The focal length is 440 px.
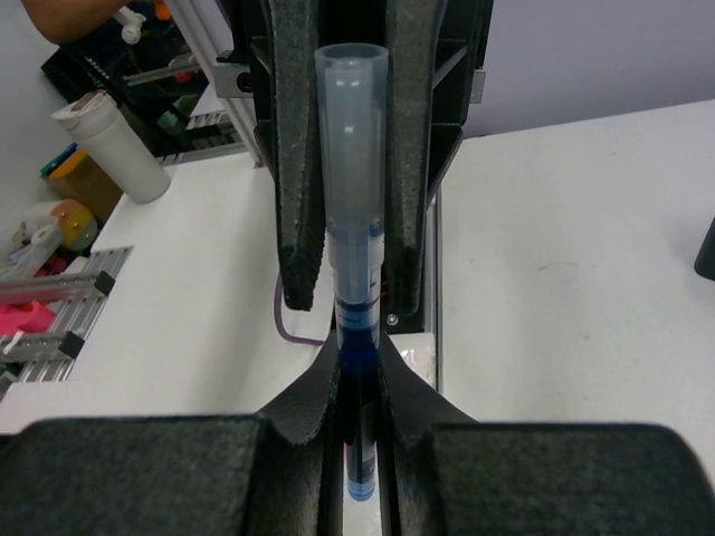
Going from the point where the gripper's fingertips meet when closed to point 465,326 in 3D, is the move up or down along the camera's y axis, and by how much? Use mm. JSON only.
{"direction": "down", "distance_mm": 40}

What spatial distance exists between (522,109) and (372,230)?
0.702 metres

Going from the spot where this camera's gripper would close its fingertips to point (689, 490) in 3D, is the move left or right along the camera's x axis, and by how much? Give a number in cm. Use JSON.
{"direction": "right", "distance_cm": 2.4}

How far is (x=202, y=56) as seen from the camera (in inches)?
24.49

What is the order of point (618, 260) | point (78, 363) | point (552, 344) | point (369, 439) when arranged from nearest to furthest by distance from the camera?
1. point (369, 439)
2. point (552, 344)
3. point (618, 260)
4. point (78, 363)

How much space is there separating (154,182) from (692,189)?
32.45 inches

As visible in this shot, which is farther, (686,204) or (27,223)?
(27,223)

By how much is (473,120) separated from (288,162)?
0.712 metres

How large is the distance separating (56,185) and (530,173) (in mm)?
2386

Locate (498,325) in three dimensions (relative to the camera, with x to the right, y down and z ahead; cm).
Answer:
(14.4, 5.5, 47.9)

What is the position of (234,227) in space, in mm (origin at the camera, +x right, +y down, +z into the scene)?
(-211, -76, 699)

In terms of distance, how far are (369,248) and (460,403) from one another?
39.2 cm

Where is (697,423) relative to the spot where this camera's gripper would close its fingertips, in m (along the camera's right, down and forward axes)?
(0.287, 0.111, 0.225)

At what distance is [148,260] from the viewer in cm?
70.8

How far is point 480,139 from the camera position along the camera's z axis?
0.673 meters

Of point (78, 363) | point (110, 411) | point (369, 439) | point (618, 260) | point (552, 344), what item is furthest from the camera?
point (78, 363)

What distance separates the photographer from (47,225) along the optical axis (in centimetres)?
199.5

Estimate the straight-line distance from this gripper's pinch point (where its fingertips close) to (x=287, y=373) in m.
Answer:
0.382

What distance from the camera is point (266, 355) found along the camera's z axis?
531 millimetres

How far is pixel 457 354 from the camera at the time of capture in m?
0.472

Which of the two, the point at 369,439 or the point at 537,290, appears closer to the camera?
the point at 369,439

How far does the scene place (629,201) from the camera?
530mm

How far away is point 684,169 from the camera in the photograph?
0.536m

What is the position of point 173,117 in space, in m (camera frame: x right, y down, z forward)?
(-0.796, -0.649, 1.802)

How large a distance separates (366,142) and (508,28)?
25.39 inches

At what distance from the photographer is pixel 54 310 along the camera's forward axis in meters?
0.702
